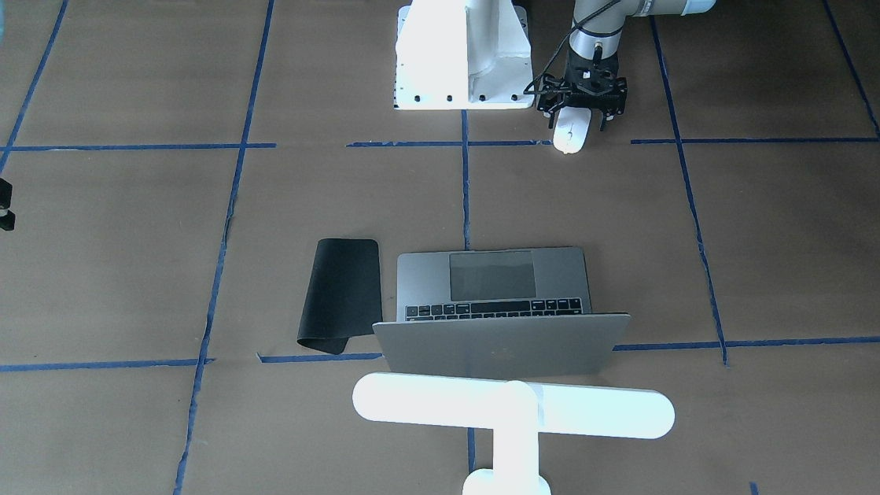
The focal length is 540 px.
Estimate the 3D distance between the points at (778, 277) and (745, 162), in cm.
23.7
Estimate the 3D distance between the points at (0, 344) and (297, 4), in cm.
80.9
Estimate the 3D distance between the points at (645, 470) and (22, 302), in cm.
97.3
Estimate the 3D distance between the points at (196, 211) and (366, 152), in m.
0.303
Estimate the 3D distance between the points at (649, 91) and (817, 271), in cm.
45.8
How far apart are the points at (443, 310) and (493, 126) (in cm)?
38.2
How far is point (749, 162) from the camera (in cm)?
101.2
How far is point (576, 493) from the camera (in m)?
0.759
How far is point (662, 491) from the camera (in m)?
0.763
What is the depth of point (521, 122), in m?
1.021
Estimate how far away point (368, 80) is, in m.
1.054
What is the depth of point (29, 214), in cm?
89.4
